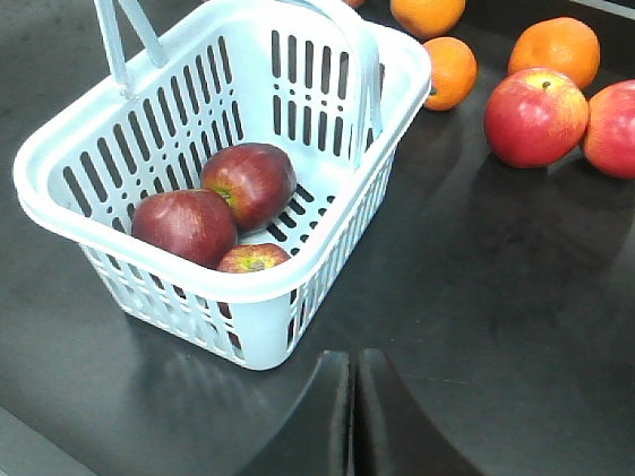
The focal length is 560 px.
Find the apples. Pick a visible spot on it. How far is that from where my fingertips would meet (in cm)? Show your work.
Where the fingertips would meet: pixel (353, 394), depth: about 12.0 cm
Apples: pixel (249, 182), depth: about 45.3 cm
Ahead = object depth - fingertip depth = 45.3 - 12.0 = 33.3 cm
Right of the fingertips: about -8.4 cm
Down from the fingertips: about -8.9 cm
Straight-line distance = sqrt(ahead^2 + right^2 + down^2) = sqrt(33.3^2 + (-8.4)^2 + (-8.9)^2) = 35.5 cm
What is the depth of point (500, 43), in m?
0.731
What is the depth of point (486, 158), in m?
0.603
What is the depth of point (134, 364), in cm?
41.9
